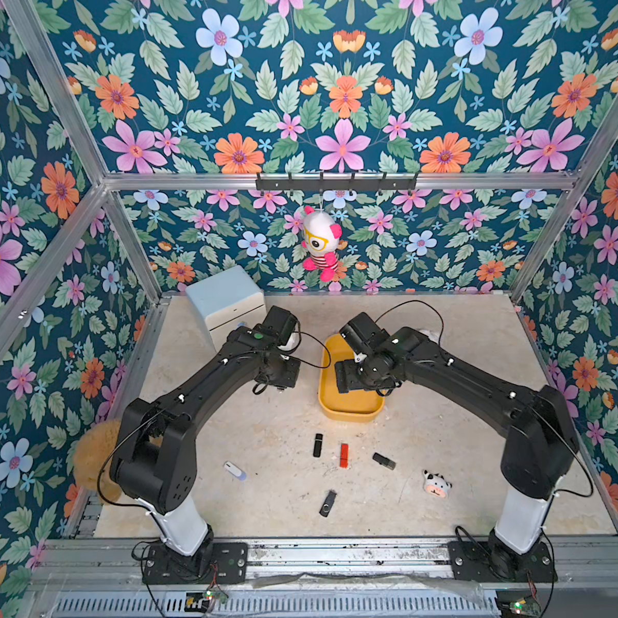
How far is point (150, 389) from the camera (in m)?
1.012
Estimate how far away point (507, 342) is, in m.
1.118
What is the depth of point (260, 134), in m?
0.878
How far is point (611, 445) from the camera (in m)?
0.873
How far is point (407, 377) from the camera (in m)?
0.615
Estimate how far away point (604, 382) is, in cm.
90.3
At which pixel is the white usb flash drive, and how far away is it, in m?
(231, 467), 0.872 m
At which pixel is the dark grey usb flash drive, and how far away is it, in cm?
(380, 459), 88.6 cm
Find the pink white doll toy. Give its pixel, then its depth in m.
(322, 237), 0.991 m
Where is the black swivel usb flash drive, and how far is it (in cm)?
(326, 508), 81.3 cm
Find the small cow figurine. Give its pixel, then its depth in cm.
(437, 485), 82.6 cm
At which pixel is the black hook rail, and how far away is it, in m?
(290, 183), 0.936 m
